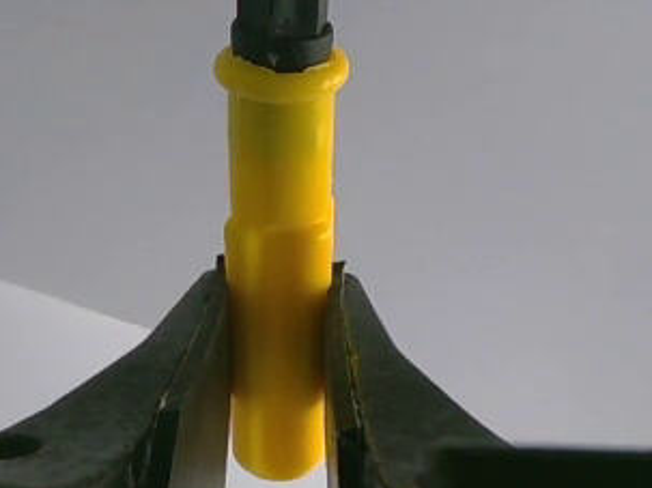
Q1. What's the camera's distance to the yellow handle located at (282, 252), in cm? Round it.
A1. 13

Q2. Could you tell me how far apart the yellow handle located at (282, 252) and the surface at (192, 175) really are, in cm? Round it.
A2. 66

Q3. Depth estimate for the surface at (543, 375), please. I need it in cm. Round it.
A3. 91

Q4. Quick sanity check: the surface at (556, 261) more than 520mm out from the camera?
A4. yes

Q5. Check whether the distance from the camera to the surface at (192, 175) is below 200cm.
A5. yes

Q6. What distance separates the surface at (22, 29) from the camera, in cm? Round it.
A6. 68

